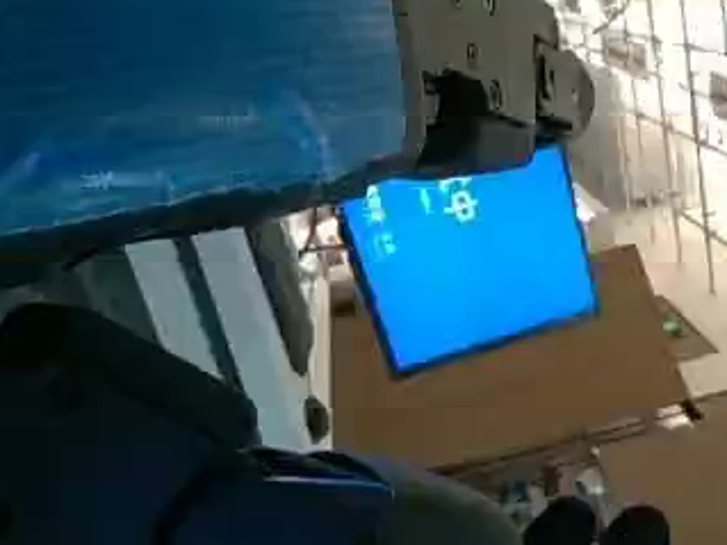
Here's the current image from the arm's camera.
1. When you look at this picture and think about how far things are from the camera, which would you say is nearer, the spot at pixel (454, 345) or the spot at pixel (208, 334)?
It's the spot at pixel (208, 334).
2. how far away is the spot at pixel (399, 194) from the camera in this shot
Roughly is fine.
About 1.3 m from the camera.
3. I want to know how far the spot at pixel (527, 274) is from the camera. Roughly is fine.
Roughly 1.3 m.
